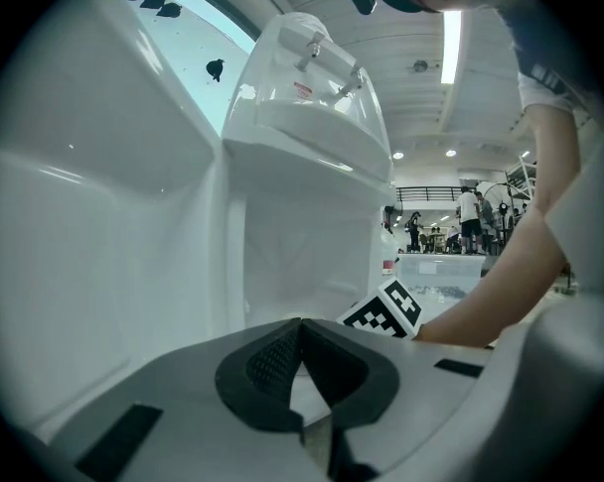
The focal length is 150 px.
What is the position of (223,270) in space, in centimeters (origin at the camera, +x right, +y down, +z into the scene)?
(-7.6, 2.8, 13.2)

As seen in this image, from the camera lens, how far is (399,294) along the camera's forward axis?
0.16 metres

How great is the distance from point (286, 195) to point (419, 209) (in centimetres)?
834.9

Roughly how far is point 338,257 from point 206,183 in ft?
0.96

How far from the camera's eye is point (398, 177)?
20.063 feet

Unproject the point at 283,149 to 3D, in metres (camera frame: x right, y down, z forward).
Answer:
(-0.018, -0.090, 0.133)

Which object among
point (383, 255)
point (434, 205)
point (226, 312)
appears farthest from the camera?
point (434, 205)

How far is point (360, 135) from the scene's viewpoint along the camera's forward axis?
155 millimetres

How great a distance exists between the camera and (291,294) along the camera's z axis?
37.2cm

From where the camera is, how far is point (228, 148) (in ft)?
0.40

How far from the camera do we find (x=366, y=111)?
269mm

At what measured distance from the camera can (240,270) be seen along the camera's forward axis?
0.15 meters

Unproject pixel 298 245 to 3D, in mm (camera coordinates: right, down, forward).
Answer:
(-9, 11, 379)

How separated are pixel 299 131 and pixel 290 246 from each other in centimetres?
26.7

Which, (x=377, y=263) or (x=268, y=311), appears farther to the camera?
(x=268, y=311)

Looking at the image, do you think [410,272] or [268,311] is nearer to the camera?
[268,311]

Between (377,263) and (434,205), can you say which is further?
(434,205)

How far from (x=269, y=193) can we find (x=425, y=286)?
1442 mm

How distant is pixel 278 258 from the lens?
0.35 metres

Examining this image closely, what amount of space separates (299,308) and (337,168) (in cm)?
35.0

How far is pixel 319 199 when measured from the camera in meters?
0.23

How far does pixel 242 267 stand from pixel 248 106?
170mm

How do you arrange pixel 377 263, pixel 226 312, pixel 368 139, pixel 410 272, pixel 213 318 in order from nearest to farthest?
pixel 213 318, pixel 226 312, pixel 368 139, pixel 377 263, pixel 410 272
